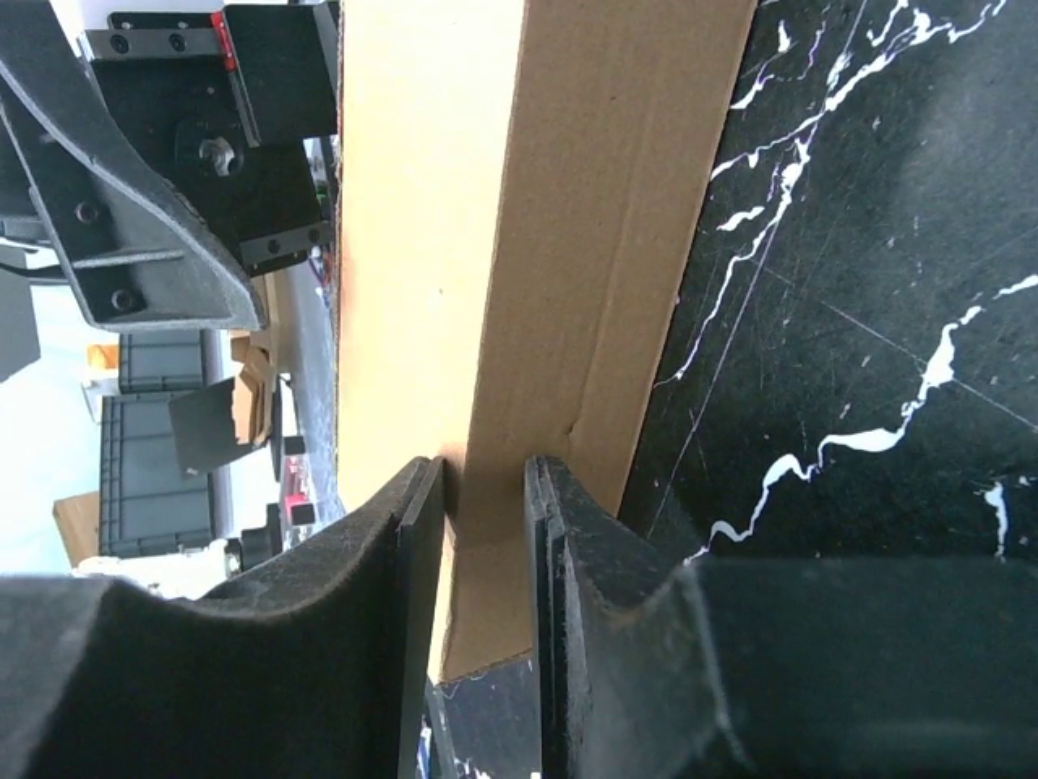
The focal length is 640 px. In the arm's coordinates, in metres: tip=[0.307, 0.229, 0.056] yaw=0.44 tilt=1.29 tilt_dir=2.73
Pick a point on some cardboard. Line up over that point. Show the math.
Cardboard: pixel (531, 142)
Spot straight below the gripper: (609, 457)
Error right in the picture ~ 0.037 m (as if seen from straight overhead; perspective puts the point's pixel left of the landing spot)
Error up in the picture ~ 0.063 m
Picture right, in the arm's axes = (cos(yaw), sin(yaw)) = (cos(0.44), sin(0.44)) = (0.905, 0.426)
Picture up, in the arm's axes = (-sin(yaw), cos(yaw)) = (-0.426, 0.905)
Move = error right * picture right + error up * picture up = 0.037 * (0.905, 0.426) + 0.063 * (-0.426, 0.905) = (0.007, 0.073) m
Target = tip + move = (0.307, 0.229) + (0.007, 0.073) = (0.314, 0.302) m
Length of the move = sqrt(0.007**2 + 0.073**2) = 0.073 m
Lined up already (within 0.02 m)? 0.073 >= 0.02, so no
